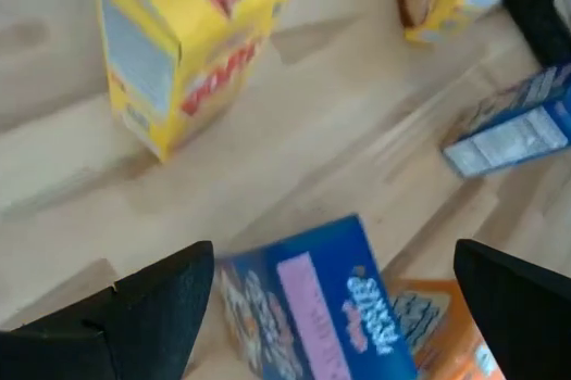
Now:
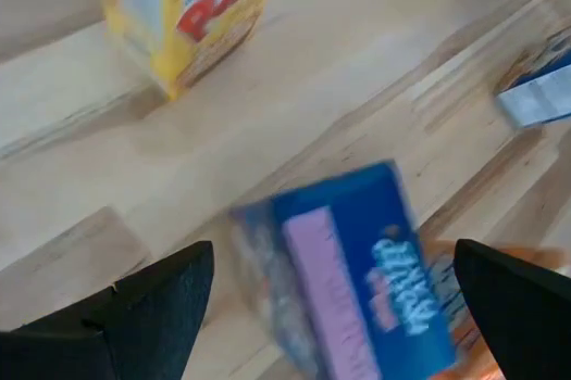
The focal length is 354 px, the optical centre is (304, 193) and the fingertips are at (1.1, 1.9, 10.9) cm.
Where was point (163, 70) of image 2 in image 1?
[159, 139]
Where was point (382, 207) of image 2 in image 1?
[352, 251]
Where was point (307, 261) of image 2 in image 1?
[293, 297]
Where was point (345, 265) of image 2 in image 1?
[323, 300]
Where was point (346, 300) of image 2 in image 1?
[325, 329]
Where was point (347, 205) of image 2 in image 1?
[324, 251]
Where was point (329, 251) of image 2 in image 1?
[311, 288]
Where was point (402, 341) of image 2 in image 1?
[373, 360]
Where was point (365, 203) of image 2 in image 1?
[338, 249]
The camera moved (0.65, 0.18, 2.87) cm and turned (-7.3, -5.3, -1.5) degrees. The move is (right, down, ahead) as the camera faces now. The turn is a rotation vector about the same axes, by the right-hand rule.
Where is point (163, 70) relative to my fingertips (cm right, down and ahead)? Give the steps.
Same point in image 1: (159, 139)
Lens distortion: small
Corrected for the turn = (159, 139) rotated by (7.3, 5.3, 1.5) degrees = (195, 91)
Disparity in x = 195 - 163 = 32 px
Pixels from centre = 195 - 304 = -109 px
Depth = (focal length * move right - pixels from centre * move ahead) / disparity = (354 * 0.65 - (-109) * 2.87) / 32 = (230.1 - (-312.83)) / 32 = 542.93 / 32 = 17.0 cm
Right of the camera = (x - centre x) * depth / focal length = (163 - 304) * 17.0 / 354 = -6.8 cm
Down from the camera = (y - centre y) * depth / focal length = (70 - 193) * 17.0 / 354 = -5.9 cm
From the fingertips = (right, down, depth) - fingertips = (-6.8, -5.9, 17.0) - (1.1, 1.9, 10.9) = (-7.9, -7.8, 6.1) cm
If I closed now, would that point be between the fingertips? no
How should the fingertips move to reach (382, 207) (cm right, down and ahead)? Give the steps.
Same point in image 1: (352, 251)
Lens distortion: small
Corrected for the turn = (352, 251) rotated by (7.3, 5.3, 1.5) degrees = (384, 208)
Disparity in x = 384 - 382 = 2 px, too small to triangulate
Depth ≈ 10.6 cm
Right of the camera = (x - centre x) * depth / focal length = (382 - 304) * 10.6 / 354 = 2.3 cm
Down from the camera = (y - centre y) * depth / focal length = (207 - 193) * 10.6 / 354 = 0.4 cm
From the fingertips = (right, down, depth) - fingertips = (2.3, 0.4, 10.6) - (1.1, 1.9, 10.9) = (1.2, -1.5, -0.3) cm
If I closed now, would that point be between the fingertips? maybe
